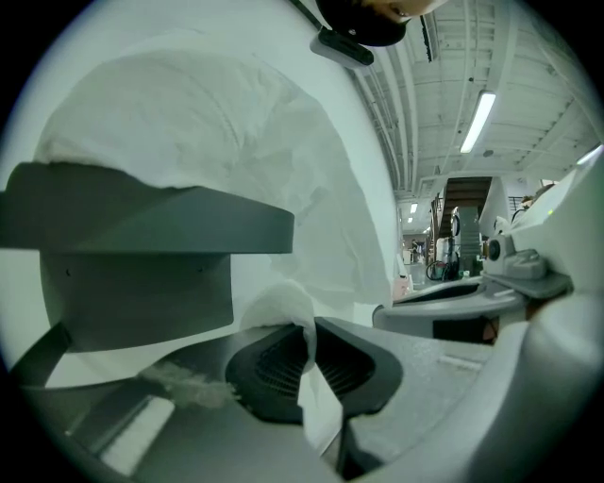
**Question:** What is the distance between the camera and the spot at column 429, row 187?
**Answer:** 258.9 cm

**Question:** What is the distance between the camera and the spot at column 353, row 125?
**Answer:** 54.2 cm

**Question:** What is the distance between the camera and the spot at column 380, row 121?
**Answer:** 115.1 cm

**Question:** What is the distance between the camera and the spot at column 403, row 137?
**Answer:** 132.7 cm

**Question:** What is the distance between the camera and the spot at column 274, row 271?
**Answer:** 18.1 cm

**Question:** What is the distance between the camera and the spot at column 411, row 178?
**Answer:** 236.9 cm

